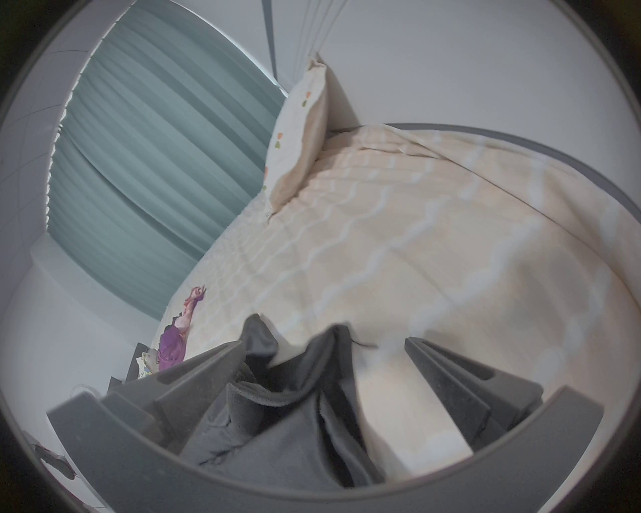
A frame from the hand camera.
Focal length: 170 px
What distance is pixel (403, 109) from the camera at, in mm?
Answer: about 220 mm
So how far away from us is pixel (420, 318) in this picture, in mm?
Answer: about 109 mm
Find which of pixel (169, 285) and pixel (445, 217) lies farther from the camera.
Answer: pixel (169, 285)
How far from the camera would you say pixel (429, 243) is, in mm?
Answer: about 138 mm
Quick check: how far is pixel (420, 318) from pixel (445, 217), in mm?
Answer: about 97 mm
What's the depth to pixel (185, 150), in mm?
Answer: about 997 mm
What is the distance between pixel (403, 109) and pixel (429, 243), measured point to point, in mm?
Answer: about 257 mm
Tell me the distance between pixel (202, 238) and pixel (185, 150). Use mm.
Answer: about 800 mm
